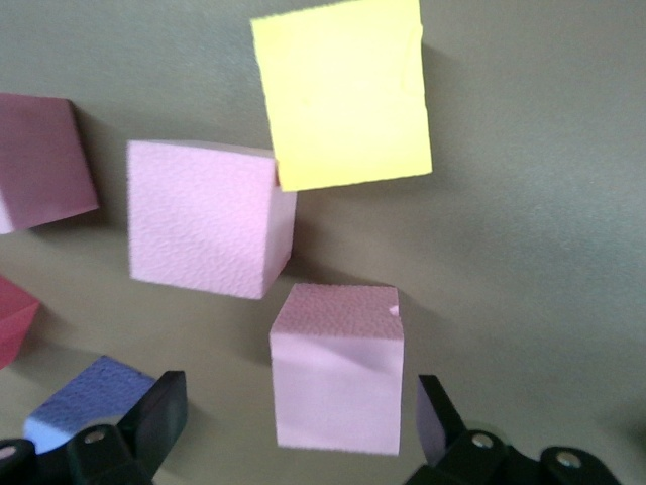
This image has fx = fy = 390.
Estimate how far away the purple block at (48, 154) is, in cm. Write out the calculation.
True size ≈ 6.6 cm
Edge pixels: (48, 98), (48, 221)
Size in pixels = 221 − 98 = 123 px
Distance from the camera = focal length × true size / size in pixels = 390 × 6.6 / 123 = 20.9 cm
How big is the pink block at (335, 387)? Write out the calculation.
True size ≈ 8.2 cm
Edge pixels: (333, 449), (339, 286)
Size in pixels = √((339 − 333)² + (449 − 286)²) = 163 px
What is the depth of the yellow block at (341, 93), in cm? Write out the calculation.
True size ≈ 5.8 cm
Edge pixels: (267, 103), (423, 83)
Size in pixels = √((423 − 267)² + (103 − 83)²) = 157 px
Distance from the camera = focal length × true size / size in pixels = 390 × 5.8 / 157 = 14.4 cm
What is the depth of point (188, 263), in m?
0.17
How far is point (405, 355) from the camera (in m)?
0.24
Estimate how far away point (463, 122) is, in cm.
19.7
